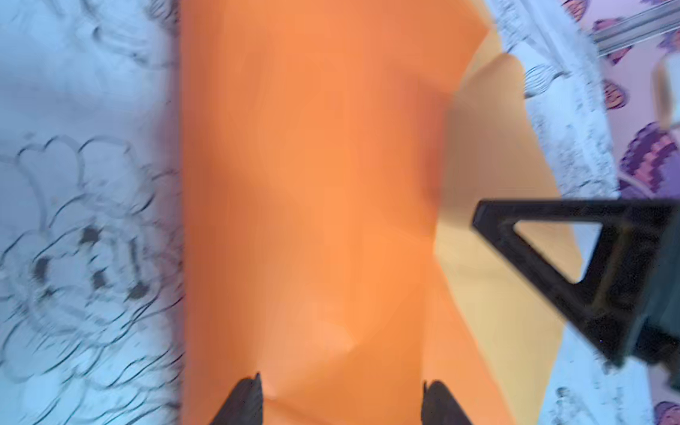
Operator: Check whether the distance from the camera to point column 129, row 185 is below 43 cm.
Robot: Yes.
